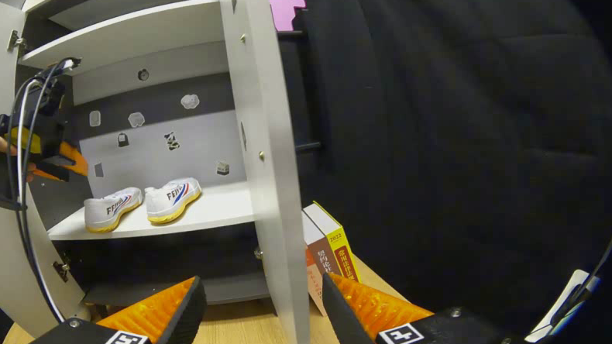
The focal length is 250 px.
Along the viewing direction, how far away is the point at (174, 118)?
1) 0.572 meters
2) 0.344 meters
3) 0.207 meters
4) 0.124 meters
1)
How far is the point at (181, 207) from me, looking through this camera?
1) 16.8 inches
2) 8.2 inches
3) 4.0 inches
1)
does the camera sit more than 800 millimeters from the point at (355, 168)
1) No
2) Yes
2)
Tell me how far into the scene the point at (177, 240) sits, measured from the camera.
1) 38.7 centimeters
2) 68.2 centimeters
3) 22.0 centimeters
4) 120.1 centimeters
2)
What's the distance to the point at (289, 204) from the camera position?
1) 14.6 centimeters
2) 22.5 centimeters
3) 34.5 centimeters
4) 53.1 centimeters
1)
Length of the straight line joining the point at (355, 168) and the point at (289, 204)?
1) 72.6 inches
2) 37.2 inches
2)
